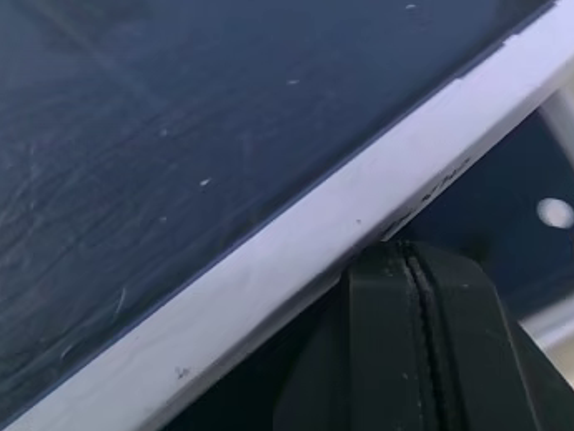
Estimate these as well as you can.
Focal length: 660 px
Given pixel column 526, row 395 and pixel column 386, row 238, return the one farther from the camera.
Options: pixel column 386, row 238 | pixel column 526, row 395
Answer: pixel column 386, row 238
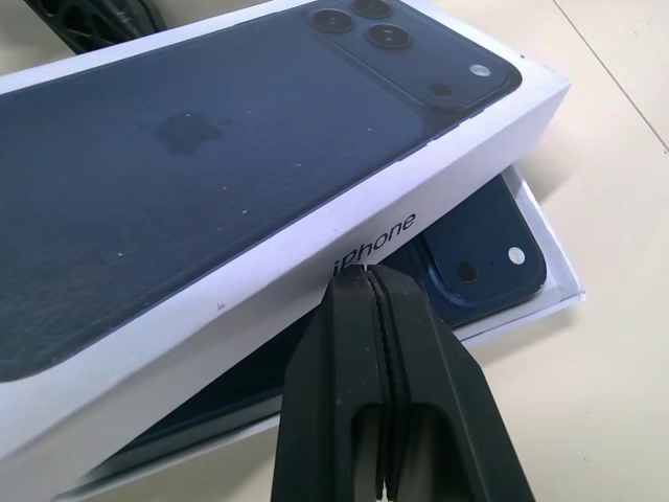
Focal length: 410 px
Given the white box at column 555, row 275 and pixel column 234, row 114, return the one farther from the camera.
Options: pixel column 234, row 114 | the white box at column 555, row 275
Answer: the white box at column 555, row 275
